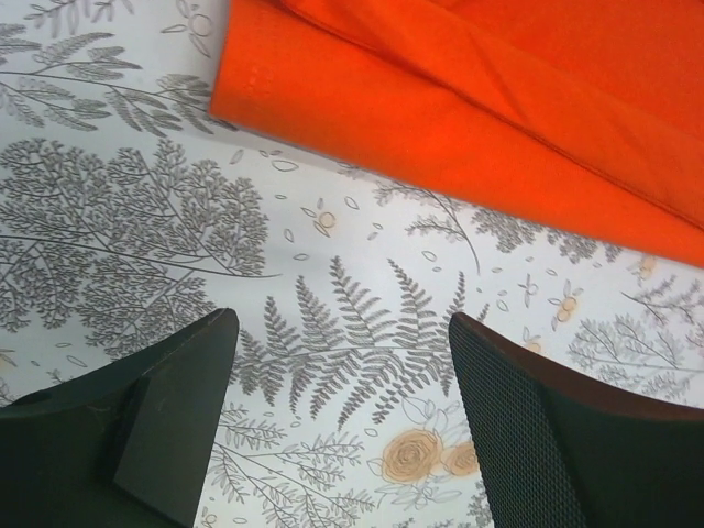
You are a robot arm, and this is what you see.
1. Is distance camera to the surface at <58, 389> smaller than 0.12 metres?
yes
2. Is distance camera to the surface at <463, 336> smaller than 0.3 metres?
yes
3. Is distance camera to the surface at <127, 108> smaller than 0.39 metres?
yes
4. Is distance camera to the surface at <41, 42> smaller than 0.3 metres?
yes
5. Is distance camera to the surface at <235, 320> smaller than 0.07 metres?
no
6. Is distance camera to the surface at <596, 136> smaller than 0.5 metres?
yes
